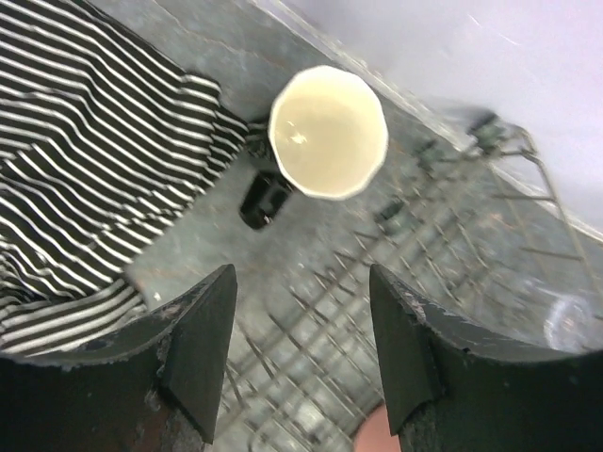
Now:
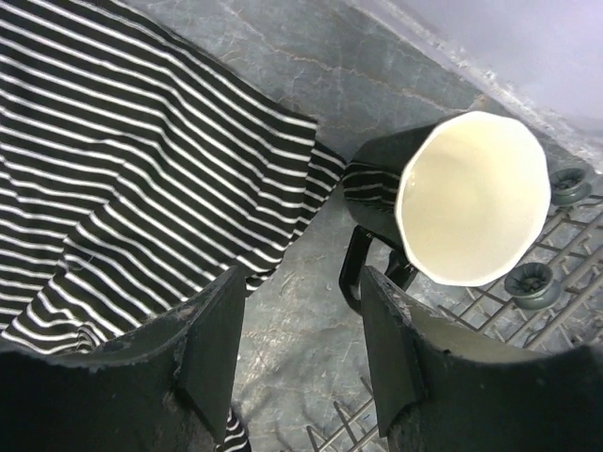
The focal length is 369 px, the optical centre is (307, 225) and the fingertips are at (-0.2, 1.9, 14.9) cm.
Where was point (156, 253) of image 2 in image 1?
[80, 193]
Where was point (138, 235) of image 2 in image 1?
[64, 177]
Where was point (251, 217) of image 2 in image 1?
[166, 163]
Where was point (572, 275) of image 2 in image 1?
[426, 211]
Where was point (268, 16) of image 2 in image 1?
[182, 5]
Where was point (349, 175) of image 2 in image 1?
[251, 137]
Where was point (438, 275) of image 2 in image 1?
[309, 189]
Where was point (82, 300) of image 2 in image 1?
[10, 221]
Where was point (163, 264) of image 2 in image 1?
[86, 201]
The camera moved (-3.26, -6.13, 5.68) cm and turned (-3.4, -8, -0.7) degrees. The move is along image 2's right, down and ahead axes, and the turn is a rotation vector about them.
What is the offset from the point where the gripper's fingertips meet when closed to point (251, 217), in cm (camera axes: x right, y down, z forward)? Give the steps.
Same point in image 1: (166, 163)
Lens distortion: small
Without the rotation = (166, 163) rotated by (3.4, 8, 0.7) degrees = (222, 142)
Shift in y = 142 - 217 = -75 px
Pixels from centre = 142 - 225 = -83 px
Depth = (focal length * move down - pixels from centre * move ahead) / shift = (369 * (-6.13) - (-83) * 5.68) / (-75) = (-2261.97 - (-471.44)) / (-75) = -1790.53 / (-75) = 23.9 cm
Right of the camera = (x - centre x) * depth / focal length = (251 - 307) * 23.9 / 369 = -3.6 cm
Down from the camera = (y - centre y) * depth / focal length = (217 - 225) * 23.9 / 369 = -0.5 cm
Offset = (right, down, depth) - fingertips = (-3.6, -0.5, 23.9) - (-0.2, 1.9, 14.9) = (-3.4, -2.4, 9.0) cm
If I closed now, would that point be between the fingertips? no
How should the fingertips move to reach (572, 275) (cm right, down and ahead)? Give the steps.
Same point in image 1: (426, 211)
Lens distortion: small
Without the rotation = (426, 211) rotated by (3.4, 8, 0.7) degrees = (487, 189)
Shift in y = 189 - 275 = -86 px
Pixels from centre = 189 - 225 = -36 px
Depth = (focal length * move down - pixels from centre * move ahead) / shift = (369 * (-6.13) - (-36) * 5.68) / (-86) = (-2261.97 - (-204.48)) / (-86) = -2057.49 / (-86) = 23.9 cm
Right of the camera: about 17.4 cm
Down from the camera: about 3.3 cm
Offset = (right, down, depth) - fingertips = (17.4, 3.3, 23.9) - (-0.2, 1.9, 14.9) = (17.6, 1.4, 9.0) cm
If I closed now, would that point be between the fingertips? no
